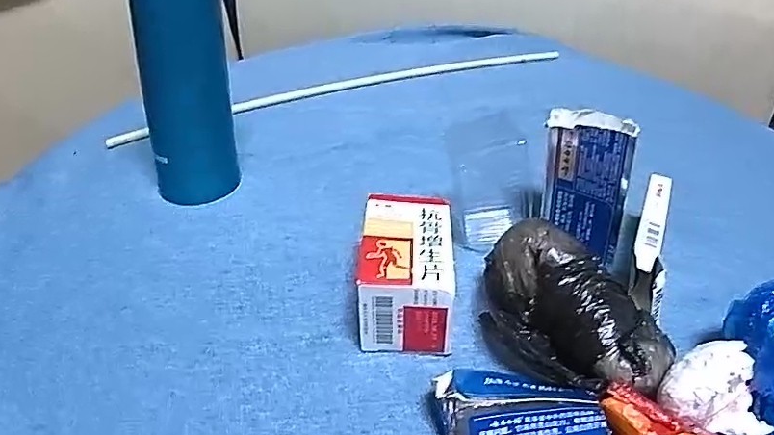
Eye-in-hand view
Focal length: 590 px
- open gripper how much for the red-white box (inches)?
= 1.9
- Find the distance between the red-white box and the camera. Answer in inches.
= 11.3
